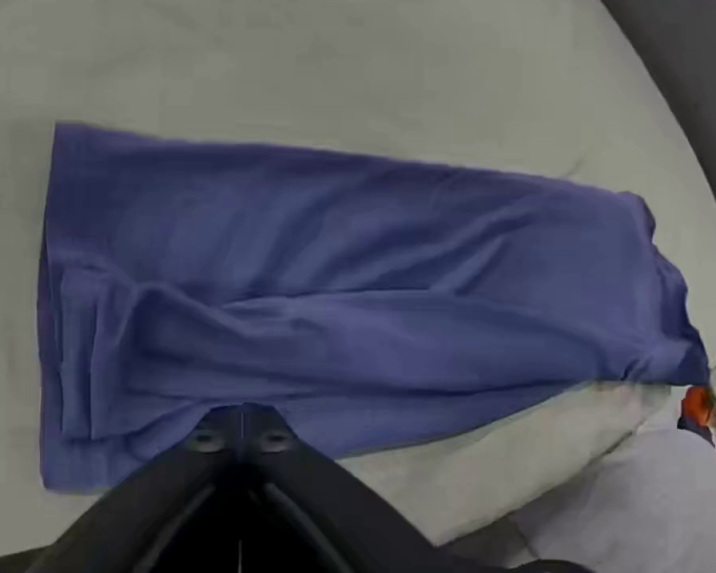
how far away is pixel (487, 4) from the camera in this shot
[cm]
52.0
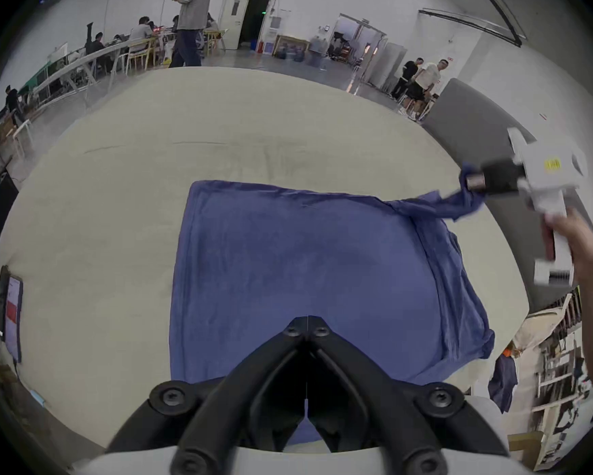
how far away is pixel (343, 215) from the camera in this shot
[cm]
33.8
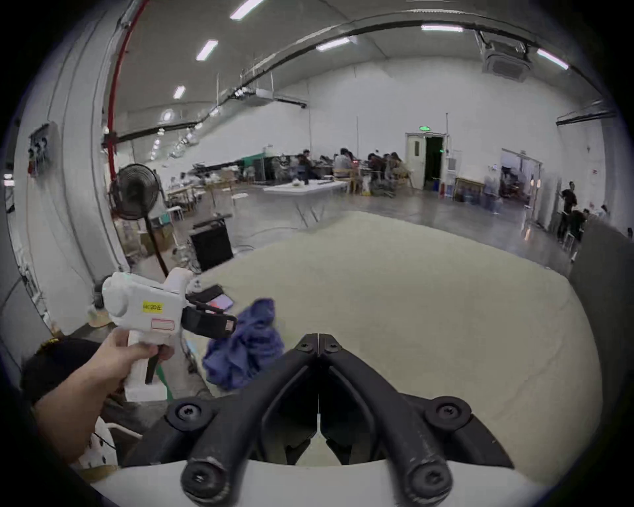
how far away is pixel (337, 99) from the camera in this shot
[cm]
610.8
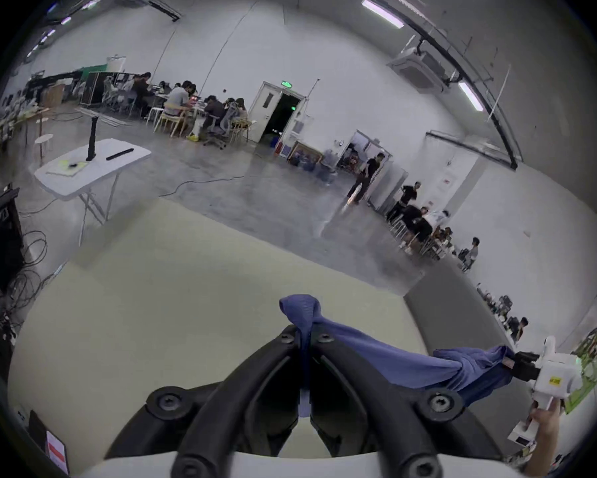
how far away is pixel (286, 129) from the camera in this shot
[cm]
558.9
